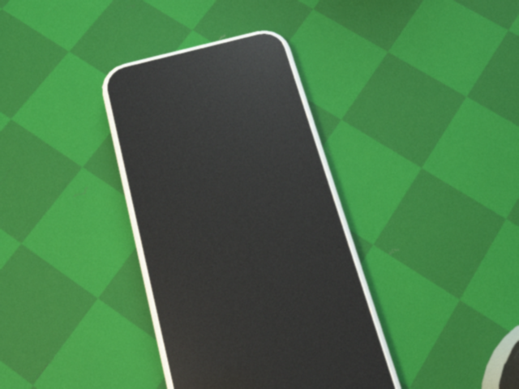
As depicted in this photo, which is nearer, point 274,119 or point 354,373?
point 354,373

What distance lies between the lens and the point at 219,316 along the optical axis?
19.8 centimetres

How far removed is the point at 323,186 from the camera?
8.29 inches

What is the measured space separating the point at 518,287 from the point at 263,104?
11.0 cm

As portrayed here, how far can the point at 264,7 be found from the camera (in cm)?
24.1

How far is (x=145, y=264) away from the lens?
20.3 centimetres

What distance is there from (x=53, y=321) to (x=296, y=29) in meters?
0.142

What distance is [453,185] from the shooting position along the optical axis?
0.719ft

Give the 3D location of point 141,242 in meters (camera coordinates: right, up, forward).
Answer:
(-0.040, -0.016, 0.205)

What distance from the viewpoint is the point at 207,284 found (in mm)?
201

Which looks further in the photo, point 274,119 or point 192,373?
point 274,119

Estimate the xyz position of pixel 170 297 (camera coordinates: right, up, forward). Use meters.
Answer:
(-0.030, -0.034, 0.200)

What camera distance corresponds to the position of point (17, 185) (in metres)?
0.220

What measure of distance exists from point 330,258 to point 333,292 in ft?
0.038

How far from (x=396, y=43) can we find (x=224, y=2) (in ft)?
0.232

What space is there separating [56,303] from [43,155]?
0.056 m

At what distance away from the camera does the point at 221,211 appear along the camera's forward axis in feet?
0.683

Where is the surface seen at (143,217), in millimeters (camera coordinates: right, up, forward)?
(-40, -8, 208)

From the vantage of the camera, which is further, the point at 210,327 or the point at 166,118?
the point at 166,118

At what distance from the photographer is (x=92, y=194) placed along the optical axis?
0.718ft
